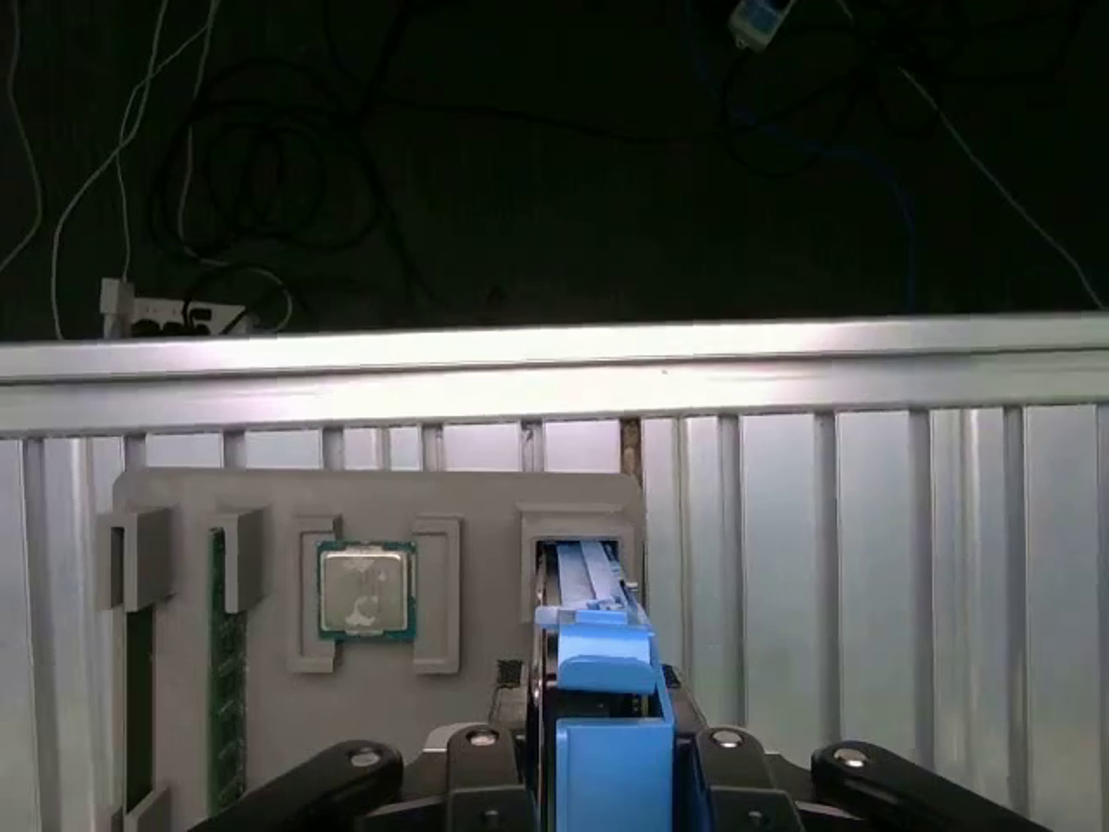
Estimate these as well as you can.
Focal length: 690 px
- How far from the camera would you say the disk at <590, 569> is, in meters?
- around 0.194 meters
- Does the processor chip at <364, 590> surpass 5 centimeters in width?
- no
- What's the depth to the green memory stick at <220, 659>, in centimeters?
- around 25.0 centimeters
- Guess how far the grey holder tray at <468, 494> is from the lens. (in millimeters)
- around 269 millimeters
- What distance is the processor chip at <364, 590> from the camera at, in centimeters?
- around 25.6 centimeters
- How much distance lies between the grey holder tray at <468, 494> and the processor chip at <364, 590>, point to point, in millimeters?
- around 52 millimeters
